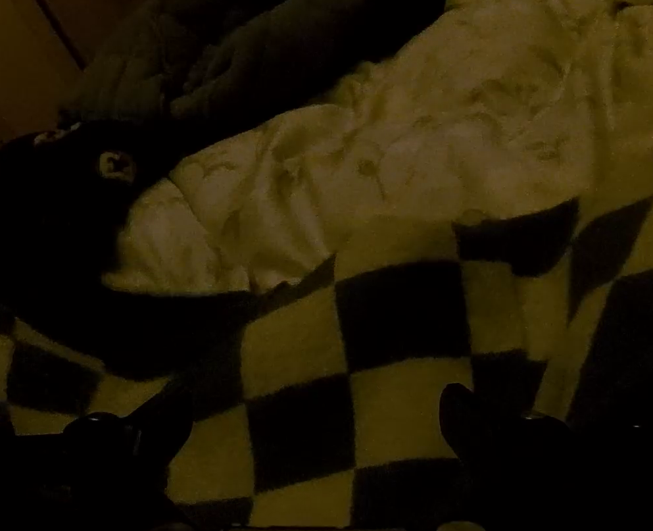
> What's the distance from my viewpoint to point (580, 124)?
The depth is 12.1 inches.
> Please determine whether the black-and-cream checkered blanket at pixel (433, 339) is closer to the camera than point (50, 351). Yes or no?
Yes.
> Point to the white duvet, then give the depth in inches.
(433, 129), 14.3 inches
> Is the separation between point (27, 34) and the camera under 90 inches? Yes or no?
Yes.
